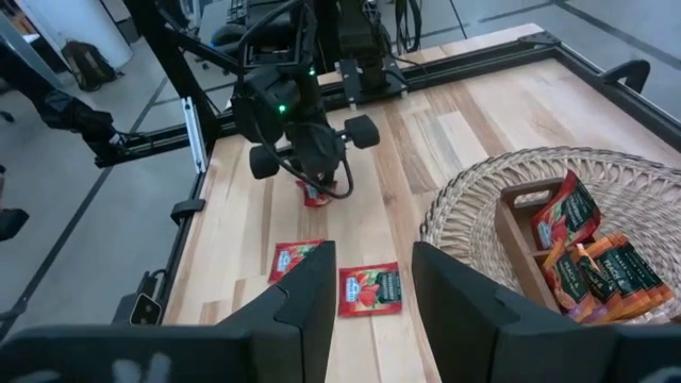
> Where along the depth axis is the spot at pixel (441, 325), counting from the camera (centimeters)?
8.3
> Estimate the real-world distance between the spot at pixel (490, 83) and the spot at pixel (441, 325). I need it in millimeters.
696
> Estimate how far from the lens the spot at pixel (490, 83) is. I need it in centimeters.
67.5
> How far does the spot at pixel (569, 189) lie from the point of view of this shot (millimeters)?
359
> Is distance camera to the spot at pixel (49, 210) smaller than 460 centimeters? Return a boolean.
true
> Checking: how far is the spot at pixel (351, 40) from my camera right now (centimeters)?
61.5
